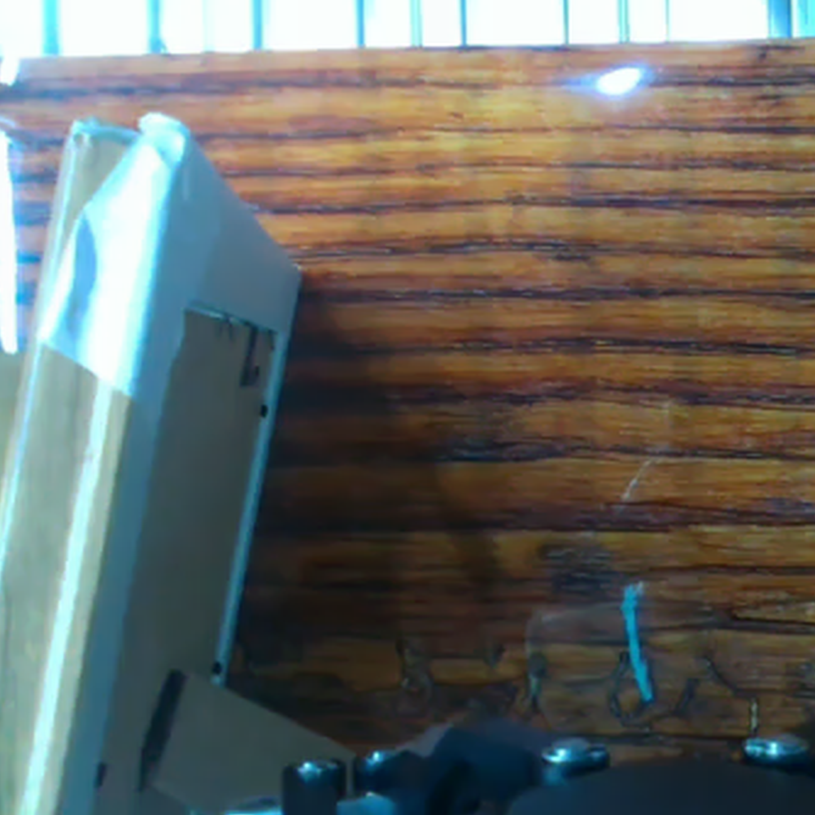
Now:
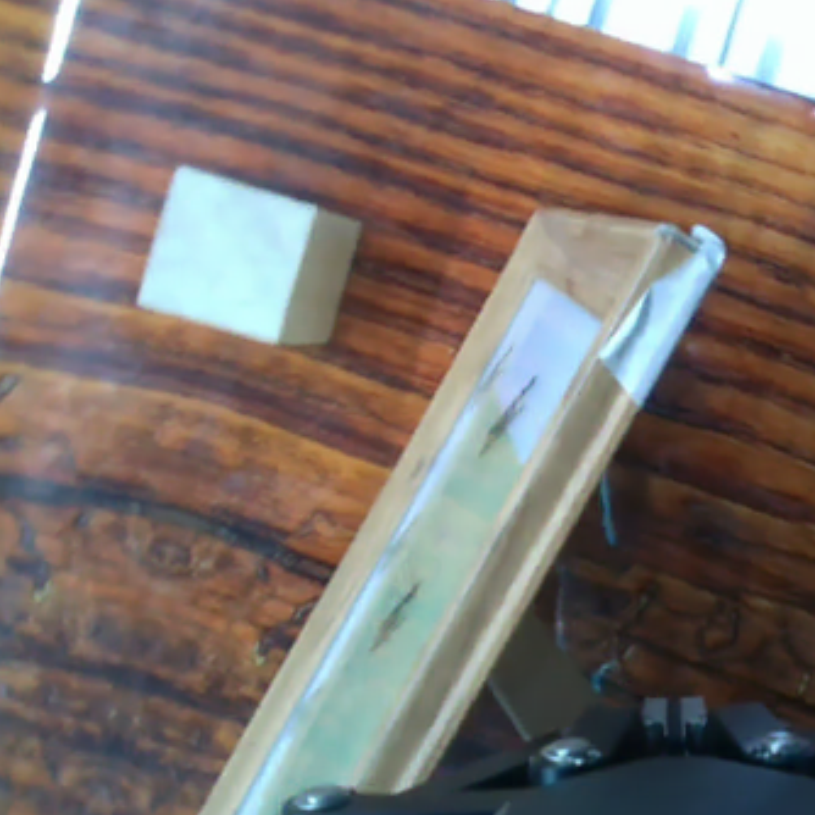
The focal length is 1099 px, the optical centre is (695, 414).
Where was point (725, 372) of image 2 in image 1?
[538, 385]
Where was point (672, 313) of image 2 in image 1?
[134, 246]
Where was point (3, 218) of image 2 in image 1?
out of view
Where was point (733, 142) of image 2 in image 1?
[456, 123]
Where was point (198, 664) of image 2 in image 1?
out of view
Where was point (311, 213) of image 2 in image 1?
out of view
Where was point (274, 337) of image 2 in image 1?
out of view
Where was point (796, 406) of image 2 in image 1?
[632, 395]
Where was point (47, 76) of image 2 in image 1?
out of view
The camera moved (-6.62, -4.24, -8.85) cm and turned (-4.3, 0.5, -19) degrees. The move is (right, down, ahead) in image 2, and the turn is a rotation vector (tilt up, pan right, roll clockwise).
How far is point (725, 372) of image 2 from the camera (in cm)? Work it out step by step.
Same point in image 1: (538, 385)
Lens distortion: small
Corrected for the turn = (538, 385) rotated by (4.3, -0.5, 19) degrees = (559, 252)
Shift in x = 559 - 725 = -166 px
Pixels from centre = 559 - 695 = -136 px
Depth = (focal length * move right - pixels from centre * move ahead) / shift = (1099 * (-6.62) - (-136) * (-8.85)) / (-166) = (-7275.38 - 1203.6) / (-166) = -8478.98 / (-166) = 51.1 cm
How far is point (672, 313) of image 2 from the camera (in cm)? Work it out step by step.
Same point in image 1: (134, 246)
Lens distortion: small
Corrected for the turn = (134, 246) rotated by (4.3, -0.5, 19) degrees = (212, -20)
Shift in x = 212 - 672 = -460 px
Pixels from centre = 212 - 695 = -483 px
Depth = (focal length * move right - pixels from centre * move ahead) / shift = (1099 * (-6.62) - (-483) * (-8.85)) / (-460) = (-7275.38 - 4274.55) / (-460) = -11549.93 / (-460) = 25.1 cm
